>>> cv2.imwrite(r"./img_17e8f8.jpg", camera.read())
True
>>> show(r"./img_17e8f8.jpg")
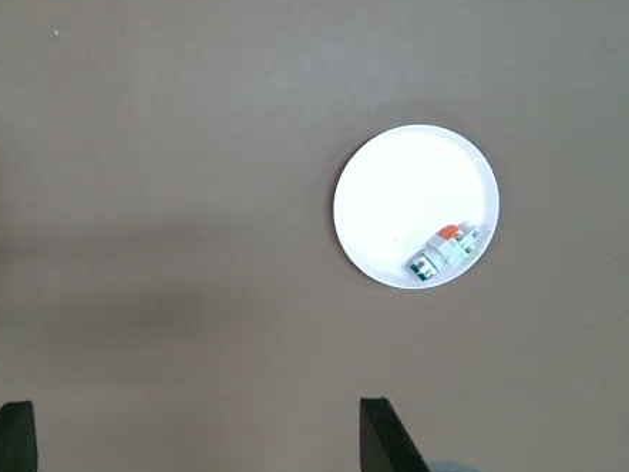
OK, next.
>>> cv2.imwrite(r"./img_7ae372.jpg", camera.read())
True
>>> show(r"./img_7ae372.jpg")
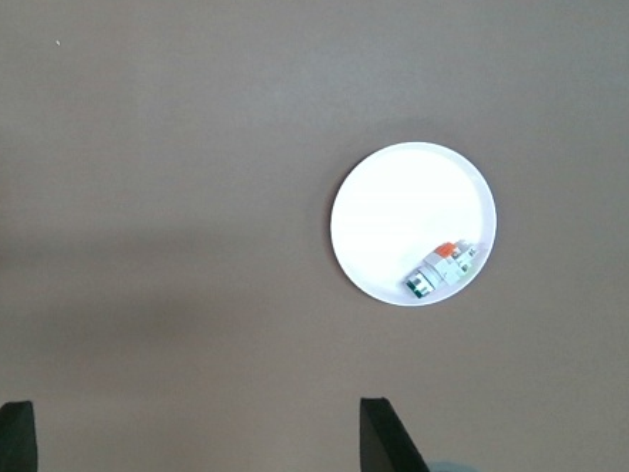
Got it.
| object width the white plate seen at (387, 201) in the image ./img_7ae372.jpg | 0.19 m |
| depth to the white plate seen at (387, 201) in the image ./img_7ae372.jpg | 0.62 m |
